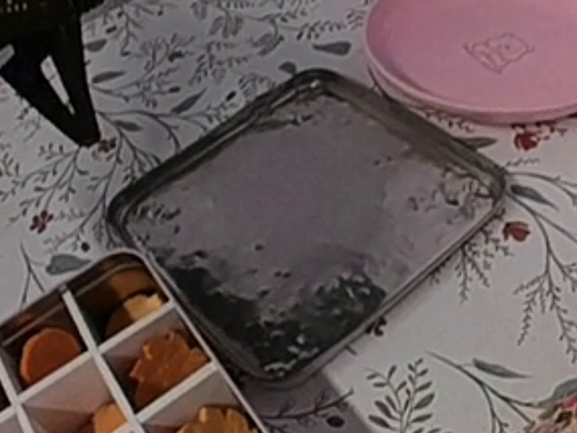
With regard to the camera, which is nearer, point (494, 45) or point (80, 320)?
point (80, 320)

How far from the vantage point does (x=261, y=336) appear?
1.162ft

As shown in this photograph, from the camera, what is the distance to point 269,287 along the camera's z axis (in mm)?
373

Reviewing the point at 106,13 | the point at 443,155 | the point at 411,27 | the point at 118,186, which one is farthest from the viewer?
the point at 106,13

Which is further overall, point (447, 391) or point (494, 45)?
point (494, 45)

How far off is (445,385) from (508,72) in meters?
0.239

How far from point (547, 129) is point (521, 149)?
0.027 m

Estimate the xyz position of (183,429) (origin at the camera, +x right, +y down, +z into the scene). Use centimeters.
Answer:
(-4.6, 9.0, 28.5)

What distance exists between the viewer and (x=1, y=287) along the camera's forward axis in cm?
42.1

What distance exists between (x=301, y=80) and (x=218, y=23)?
133mm

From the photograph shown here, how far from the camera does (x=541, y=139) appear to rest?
412 millimetres

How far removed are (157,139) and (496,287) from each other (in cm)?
26.0

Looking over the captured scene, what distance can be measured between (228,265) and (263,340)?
2.19 inches

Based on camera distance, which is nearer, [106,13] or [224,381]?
[224,381]

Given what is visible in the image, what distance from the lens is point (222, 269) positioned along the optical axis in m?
0.389

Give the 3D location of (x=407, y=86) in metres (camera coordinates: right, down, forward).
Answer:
(0.075, -0.083, 0.433)

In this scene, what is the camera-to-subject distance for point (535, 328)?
1.071ft

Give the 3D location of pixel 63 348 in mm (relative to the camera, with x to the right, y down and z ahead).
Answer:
(-115, 65, 336)

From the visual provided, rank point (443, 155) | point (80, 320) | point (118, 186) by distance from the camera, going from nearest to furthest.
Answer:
1. point (80, 320)
2. point (443, 155)
3. point (118, 186)

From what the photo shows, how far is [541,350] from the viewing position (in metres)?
0.317

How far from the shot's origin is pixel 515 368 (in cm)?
31.3

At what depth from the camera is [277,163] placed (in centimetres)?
43.7

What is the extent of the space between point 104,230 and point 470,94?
25.4 centimetres
